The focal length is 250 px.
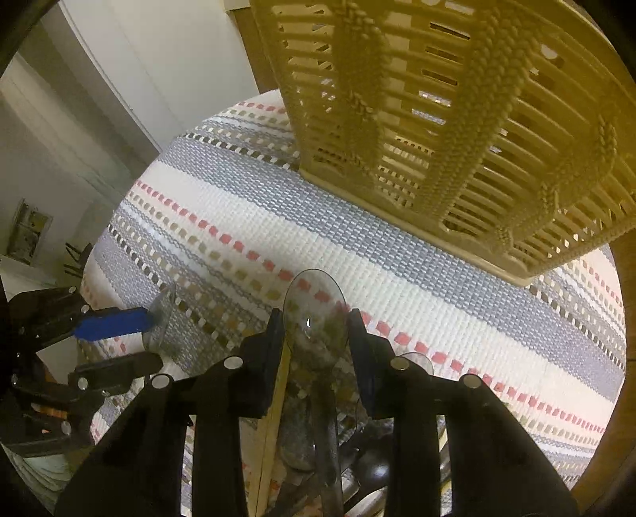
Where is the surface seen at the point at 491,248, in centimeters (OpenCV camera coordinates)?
(9.9, -0.6, 11.2)

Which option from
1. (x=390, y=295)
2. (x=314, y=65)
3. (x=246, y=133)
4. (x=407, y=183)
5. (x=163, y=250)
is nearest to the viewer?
(x=314, y=65)

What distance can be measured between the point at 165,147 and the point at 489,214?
47.2 centimetres

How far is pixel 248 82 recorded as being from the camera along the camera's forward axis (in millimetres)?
418

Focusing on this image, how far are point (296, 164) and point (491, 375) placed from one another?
0.20 metres

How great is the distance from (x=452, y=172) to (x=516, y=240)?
2.07 inches

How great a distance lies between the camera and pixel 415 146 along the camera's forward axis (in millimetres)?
91

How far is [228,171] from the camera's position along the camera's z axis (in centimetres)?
18.1

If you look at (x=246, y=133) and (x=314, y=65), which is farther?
(x=246, y=133)

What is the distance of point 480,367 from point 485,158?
4.66 inches

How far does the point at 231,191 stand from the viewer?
17.4cm

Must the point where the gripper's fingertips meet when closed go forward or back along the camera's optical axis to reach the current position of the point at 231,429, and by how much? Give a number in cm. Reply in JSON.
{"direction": "back", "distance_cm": 7.8}

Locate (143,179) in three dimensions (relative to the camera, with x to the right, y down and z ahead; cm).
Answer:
(-18.0, -8.3, 20.0)

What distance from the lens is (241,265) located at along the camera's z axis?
153 mm

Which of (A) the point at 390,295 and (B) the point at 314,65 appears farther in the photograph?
(A) the point at 390,295

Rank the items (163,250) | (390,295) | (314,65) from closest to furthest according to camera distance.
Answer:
(314,65)
(390,295)
(163,250)

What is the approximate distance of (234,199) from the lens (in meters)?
0.17

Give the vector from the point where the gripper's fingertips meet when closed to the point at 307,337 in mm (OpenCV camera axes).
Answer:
(-6, 8, 5)

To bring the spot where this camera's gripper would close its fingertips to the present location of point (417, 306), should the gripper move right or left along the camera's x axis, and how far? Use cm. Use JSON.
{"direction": "right", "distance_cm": 5.8}

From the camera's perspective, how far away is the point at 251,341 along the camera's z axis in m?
0.09

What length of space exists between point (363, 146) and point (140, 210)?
206mm

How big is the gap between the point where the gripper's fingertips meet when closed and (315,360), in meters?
0.02

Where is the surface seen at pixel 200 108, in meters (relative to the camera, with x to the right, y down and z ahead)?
(-0.220, -0.288, 0.368)

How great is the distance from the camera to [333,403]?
0.12m

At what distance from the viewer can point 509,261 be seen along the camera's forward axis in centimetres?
11.1

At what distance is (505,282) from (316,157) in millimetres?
148
